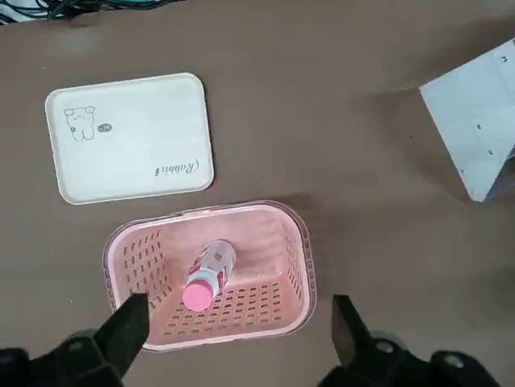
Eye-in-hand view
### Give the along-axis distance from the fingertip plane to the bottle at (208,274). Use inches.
10.9 in.

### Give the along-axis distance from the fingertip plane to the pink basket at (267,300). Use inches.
14.5 in.

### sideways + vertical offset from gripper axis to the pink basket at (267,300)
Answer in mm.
17 mm to the right, 175 mm down.

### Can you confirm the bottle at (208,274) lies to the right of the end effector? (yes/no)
No.

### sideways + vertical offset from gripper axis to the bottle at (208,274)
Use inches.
2.7 in to the left, 3.7 in down.

